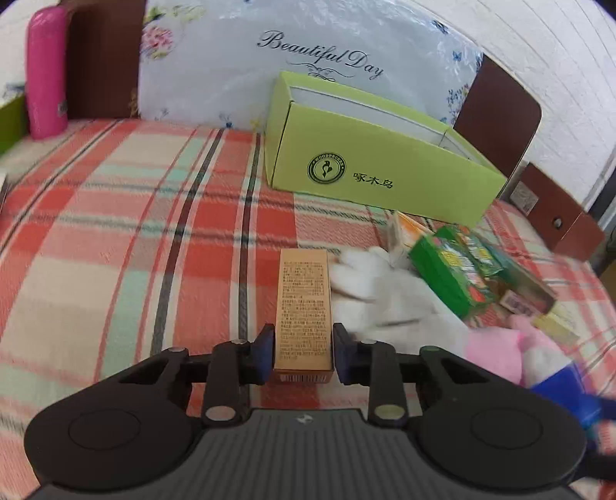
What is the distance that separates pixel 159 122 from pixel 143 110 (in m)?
0.04

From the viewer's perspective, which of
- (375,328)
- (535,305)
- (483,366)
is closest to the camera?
(483,366)

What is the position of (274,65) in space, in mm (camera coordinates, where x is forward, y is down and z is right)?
(310, -254, -38)

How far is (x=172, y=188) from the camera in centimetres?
23.1

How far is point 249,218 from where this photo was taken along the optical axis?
0.23 metres

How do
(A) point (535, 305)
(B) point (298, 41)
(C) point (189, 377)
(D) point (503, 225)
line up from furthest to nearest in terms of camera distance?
(D) point (503, 225), (B) point (298, 41), (A) point (535, 305), (C) point (189, 377)

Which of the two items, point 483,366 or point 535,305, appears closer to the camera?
point 483,366

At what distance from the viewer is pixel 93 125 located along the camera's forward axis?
282 mm

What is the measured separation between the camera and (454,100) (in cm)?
35.9

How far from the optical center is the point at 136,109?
31.6 centimetres

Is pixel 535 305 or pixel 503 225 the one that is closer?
pixel 535 305

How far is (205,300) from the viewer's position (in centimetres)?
17.1

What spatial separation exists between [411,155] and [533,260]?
31.7 centimetres

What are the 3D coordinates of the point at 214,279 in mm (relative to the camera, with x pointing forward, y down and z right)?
(183, 13, -59)

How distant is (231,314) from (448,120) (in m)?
0.44

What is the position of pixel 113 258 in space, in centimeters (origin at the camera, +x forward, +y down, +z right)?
(16.6, -0.1, -13.1)

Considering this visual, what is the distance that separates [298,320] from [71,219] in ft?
0.65

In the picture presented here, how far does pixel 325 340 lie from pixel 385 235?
16.5 centimetres

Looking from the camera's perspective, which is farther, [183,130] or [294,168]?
[183,130]

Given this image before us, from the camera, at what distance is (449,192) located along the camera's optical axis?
11.44 inches

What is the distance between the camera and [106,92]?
0.926 ft

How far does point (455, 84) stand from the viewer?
13.31 inches

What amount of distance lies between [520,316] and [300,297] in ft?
0.80
